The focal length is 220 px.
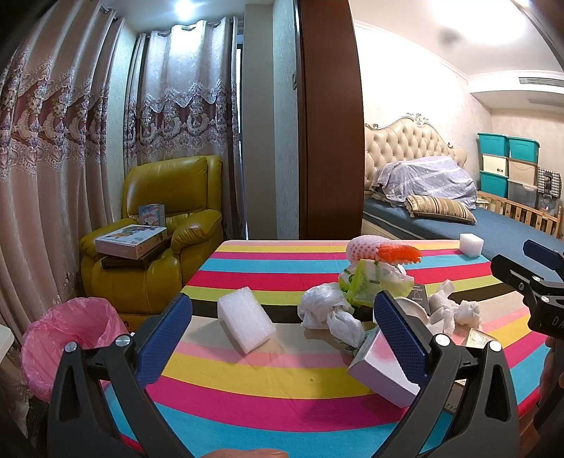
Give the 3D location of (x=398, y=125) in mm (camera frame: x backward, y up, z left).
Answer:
(-1834, 1117, -1181)

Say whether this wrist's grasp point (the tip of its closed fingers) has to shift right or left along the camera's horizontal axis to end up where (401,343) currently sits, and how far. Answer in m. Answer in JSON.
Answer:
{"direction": "right", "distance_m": 0.051}

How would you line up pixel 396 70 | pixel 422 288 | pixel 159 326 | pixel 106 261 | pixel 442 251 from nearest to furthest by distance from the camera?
pixel 159 326 → pixel 422 288 → pixel 442 251 → pixel 106 261 → pixel 396 70

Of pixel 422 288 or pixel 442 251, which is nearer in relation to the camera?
pixel 422 288

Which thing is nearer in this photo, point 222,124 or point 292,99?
point 292,99

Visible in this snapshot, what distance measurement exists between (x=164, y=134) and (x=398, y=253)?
1.94m

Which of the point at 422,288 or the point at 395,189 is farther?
the point at 395,189

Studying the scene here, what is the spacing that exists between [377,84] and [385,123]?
45.4cm

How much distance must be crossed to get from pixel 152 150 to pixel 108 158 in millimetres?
443

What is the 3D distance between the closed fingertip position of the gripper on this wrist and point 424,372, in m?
0.09

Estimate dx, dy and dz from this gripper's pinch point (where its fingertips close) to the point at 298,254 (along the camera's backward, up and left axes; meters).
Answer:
(-0.394, -0.017, -0.034)

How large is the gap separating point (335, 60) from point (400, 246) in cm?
81.3

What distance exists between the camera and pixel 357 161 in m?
0.79

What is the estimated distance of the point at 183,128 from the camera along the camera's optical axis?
153.1 centimetres

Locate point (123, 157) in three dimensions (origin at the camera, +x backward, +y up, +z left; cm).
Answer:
(-139.2, 64.9, 137.5)

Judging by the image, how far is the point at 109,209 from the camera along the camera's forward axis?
1203 mm

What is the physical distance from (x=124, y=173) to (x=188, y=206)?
76.0cm

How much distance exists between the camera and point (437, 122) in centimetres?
191.6

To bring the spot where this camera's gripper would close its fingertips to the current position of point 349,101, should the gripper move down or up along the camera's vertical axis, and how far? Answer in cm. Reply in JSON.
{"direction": "up", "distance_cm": 55.4}

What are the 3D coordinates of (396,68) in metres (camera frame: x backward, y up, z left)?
(-1.683, 1.878, -1.271)

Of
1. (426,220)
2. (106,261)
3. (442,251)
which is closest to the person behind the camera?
(442,251)

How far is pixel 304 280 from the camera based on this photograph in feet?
1.36

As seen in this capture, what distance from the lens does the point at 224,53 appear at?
4.309ft

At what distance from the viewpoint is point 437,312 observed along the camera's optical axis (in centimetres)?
23.7

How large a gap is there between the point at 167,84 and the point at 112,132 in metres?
0.64

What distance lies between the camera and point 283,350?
253 millimetres

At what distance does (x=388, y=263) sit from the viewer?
0.25 m
